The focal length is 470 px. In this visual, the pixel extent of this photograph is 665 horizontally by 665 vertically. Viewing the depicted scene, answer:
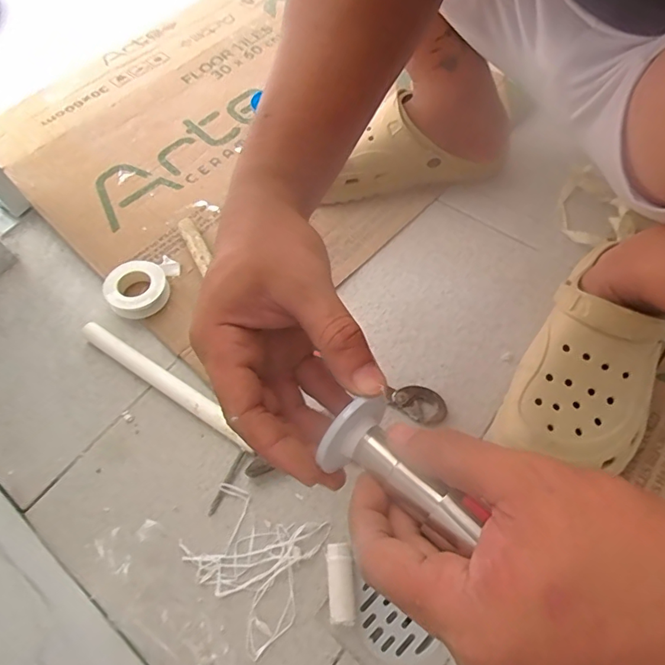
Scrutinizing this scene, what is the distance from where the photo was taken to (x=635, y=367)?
41.2cm

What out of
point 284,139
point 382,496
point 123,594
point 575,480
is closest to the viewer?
point 575,480

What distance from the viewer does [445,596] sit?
6.17 inches

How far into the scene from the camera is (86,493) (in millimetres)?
441

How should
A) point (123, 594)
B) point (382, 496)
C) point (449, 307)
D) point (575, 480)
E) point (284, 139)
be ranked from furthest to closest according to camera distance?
1. point (449, 307)
2. point (123, 594)
3. point (284, 139)
4. point (382, 496)
5. point (575, 480)

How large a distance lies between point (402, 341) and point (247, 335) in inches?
11.70

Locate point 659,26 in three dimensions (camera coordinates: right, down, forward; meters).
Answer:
(0.341, -0.319, 0.487)

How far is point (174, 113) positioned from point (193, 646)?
0.644 meters

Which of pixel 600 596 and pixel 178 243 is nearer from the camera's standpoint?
pixel 600 596

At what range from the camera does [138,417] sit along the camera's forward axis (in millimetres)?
475

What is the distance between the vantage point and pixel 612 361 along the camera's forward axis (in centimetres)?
41.1

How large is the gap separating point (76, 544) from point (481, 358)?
0.425m

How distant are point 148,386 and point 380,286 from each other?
27.6 centimetres

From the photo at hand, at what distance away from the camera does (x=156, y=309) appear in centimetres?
52.6

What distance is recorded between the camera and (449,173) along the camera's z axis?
1.894 feet

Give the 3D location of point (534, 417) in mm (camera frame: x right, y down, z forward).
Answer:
(174, 73, 403)

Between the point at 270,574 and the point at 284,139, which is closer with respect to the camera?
the point at 284,139

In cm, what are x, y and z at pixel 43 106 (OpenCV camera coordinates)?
(-42.1, -32.9, 68.1)

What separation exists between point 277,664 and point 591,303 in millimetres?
397

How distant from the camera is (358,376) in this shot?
8.57 inches

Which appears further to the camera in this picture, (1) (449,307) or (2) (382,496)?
(1) (449,307)

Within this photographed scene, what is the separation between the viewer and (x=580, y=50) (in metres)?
0.351

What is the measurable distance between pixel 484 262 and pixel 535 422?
221mm
